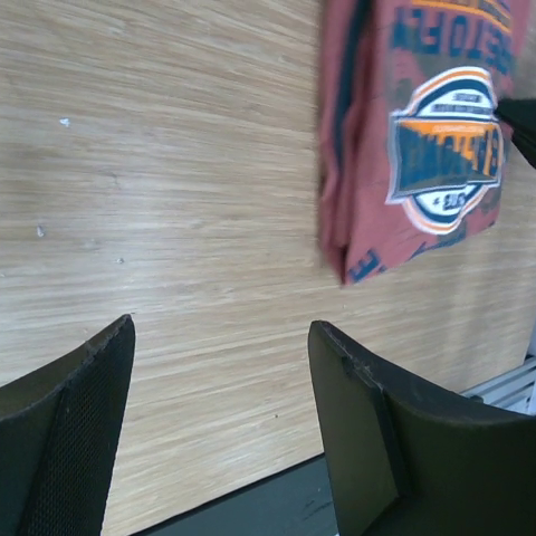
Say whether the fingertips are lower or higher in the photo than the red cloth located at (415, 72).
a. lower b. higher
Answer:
a. lower
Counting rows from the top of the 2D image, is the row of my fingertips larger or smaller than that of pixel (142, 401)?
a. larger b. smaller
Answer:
b. smaller
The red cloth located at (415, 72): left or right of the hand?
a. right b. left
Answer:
a. right
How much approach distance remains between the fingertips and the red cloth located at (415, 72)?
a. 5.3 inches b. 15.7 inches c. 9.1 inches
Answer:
c. 9.1 inches
